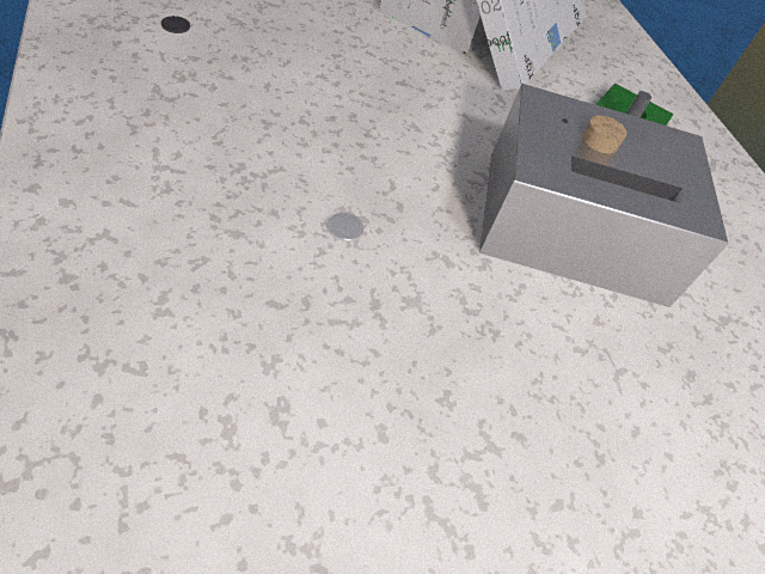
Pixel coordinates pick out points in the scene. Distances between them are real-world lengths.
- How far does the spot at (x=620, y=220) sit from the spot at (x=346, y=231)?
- 14.1 cm
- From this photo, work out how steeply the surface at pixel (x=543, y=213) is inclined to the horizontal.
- 90 degrees
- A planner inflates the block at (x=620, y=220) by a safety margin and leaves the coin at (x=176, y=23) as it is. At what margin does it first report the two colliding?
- 22.2 cm
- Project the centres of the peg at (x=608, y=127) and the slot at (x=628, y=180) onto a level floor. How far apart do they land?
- 3.1 cm
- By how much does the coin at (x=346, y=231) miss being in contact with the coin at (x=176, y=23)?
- 18.9 cm
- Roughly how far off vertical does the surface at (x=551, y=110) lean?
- 90 degrees
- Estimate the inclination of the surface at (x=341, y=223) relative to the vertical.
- 90 degrees
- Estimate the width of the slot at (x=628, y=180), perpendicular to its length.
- 1.4 cm
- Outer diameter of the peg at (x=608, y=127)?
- 2.1 cm
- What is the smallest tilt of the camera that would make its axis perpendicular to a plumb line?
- 50 degrees
